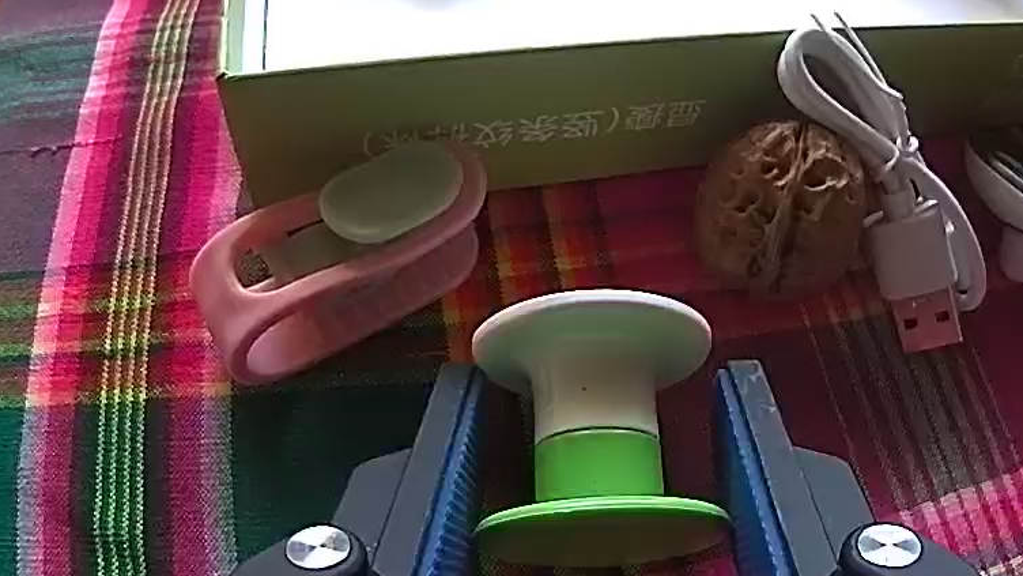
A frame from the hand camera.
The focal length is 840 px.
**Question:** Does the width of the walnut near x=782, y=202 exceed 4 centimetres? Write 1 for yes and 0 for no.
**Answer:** 0

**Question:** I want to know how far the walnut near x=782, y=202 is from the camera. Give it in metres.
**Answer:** 0.126 metres

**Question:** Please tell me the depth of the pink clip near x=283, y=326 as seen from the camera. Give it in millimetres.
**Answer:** 119 millimetres

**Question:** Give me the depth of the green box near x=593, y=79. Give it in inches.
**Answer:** 5.2 inches

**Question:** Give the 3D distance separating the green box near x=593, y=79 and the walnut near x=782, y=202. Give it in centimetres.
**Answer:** 3.5 centimetres

